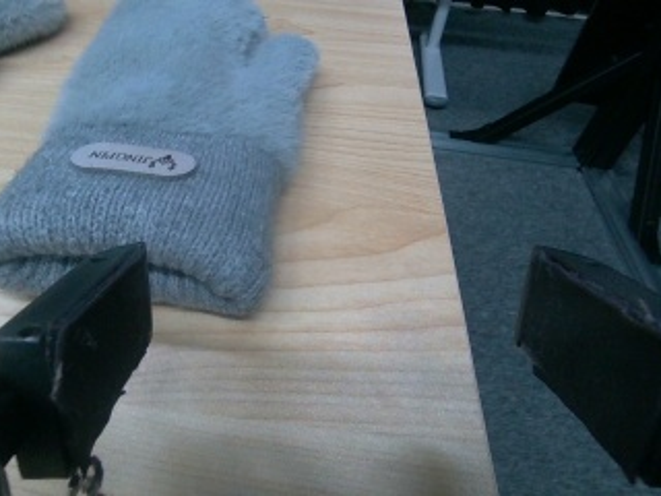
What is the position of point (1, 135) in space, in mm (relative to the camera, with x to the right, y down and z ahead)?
(-144, -49, 182)

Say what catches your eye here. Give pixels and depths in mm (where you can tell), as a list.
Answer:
- carpet [533, 238]
- cuff [141, 218]: 118 mm
- small pale label [133, 160]: 131 mm

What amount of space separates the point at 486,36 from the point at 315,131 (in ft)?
6.338

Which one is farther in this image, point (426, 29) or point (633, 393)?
point (426, 29)

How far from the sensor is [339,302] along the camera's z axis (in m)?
0.147

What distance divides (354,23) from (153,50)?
15.7 centimetres

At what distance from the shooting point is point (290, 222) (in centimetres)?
16.9

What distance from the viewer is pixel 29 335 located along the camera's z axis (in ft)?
0.187

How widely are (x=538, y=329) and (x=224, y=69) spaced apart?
16.1 centimetres

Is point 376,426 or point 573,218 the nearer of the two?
point 376,426

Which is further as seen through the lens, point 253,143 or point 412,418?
point 253,143

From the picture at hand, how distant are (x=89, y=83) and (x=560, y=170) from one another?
135.4cm

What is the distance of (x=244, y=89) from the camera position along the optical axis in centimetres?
18.3

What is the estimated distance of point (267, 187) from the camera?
14.6cm

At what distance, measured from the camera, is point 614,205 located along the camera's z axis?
4.030ft

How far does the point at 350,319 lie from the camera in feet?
0.470

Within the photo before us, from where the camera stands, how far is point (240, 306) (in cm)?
13.0

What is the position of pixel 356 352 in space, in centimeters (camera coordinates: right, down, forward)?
(0.7, 3.1, 13.6)
